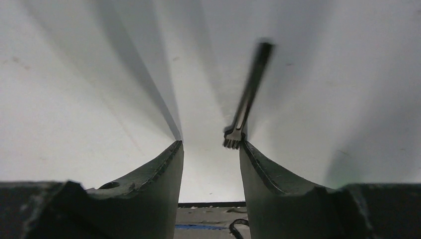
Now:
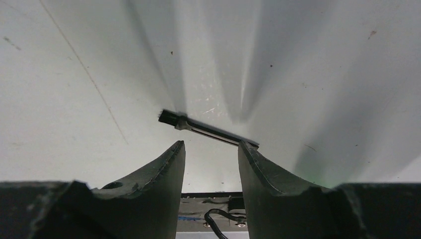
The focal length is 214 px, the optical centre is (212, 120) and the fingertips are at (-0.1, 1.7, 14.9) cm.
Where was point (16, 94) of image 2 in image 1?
[32, 111]
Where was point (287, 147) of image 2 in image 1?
[316, 153]
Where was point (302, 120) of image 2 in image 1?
[333, 123]
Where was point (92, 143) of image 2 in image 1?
[110, 155]
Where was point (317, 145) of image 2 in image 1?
[353, 150]
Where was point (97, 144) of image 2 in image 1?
[114, 156]
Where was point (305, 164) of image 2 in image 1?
[339, 171]
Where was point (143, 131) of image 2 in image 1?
[157, 142]
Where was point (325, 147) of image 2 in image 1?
[363, 153]
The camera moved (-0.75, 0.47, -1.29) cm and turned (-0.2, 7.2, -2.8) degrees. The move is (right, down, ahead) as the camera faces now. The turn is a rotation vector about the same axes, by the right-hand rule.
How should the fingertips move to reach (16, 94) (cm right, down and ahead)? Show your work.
Match in image 1: (32, 111)
Lens distortion: small
Corrected for the turn = (32, 111) rotated by (0.2, -7.2, 2.8) degrees = (-19, 98)
Shift in x = -19 - 16 = -35 px
Pixels from centre = -19 - 212 = -231 px
Depth = (focal length × move right - pixels from centre × move ahead) / shift = (214 × (-0.75) - (-231) × (-1.29)) / (-35) = (-160.5 - 297.99) / (-35) = -458.49 / (-35) = 13.1 cm
Right of the camera ≈ -12.2 cm
Down from the camera ≈ -1.6 cm
Offset = (right, down, depth) - fingertips = (-12.2, -1.6, 13.1) - (-0.1, 1.7, 14.9) = (-12.1, -3.3, -1.8) cm
Between the fingers? no
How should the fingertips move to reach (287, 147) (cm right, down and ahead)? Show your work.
Match in image 1: (316, 153)
Lens distortion: small
Corrected for the turn = (316, 153) rotated by (0.2, -7.2, 2.8) degrees = (283, 155)
Shift in y = 155 - 147 = 8 px, too small to triangulate
Depth ≈ 17.2 cm
Right of the camera = (x - centre x) × depth / focal length = (287 - 212) × 17.2 / 214 = 6.0 cm
Down from the camera = (y - centre y) × depth / focal length = (147 - 120) × 17.2 / 214 = 2.2 cm
Offset = (right, down, depth) - fingertips = (6.0, 2.2, 17.2) - (-0.1, 1.7, 14.9) = (6.1, 0.5, 2.3) cm
Between the fingers? no
